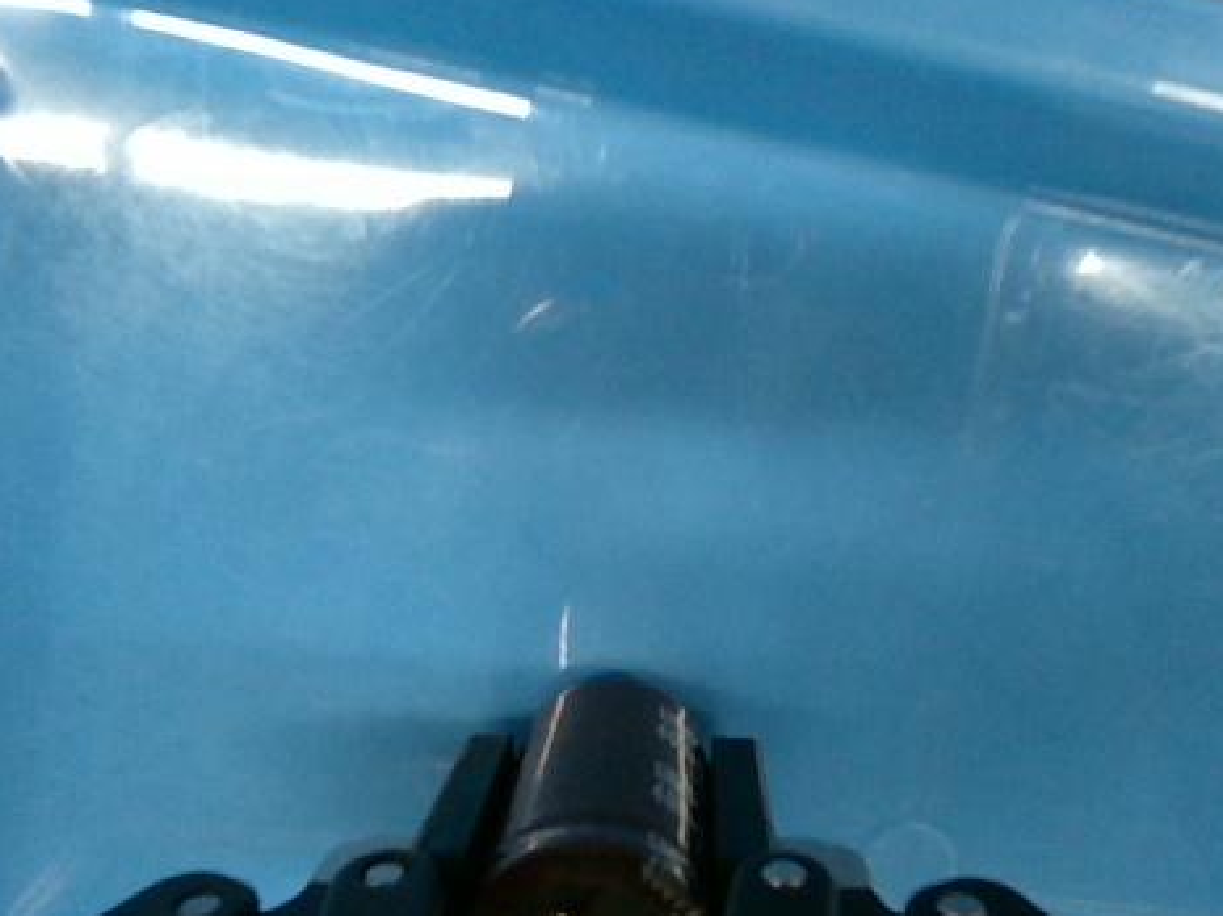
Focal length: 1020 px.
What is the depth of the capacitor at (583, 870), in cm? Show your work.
Actual size ≈ 2.4 cm
Endpoints: (492, 870), (699, 870)
Size in the image = 699 − 492 = 207 px
Distance from the camera = focal length × actual size / size in the image = 1020 × 2.4 / 207 = 11.8 cm
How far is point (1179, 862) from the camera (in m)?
0.17
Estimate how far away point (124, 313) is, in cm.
14.5
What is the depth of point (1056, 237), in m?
0.15
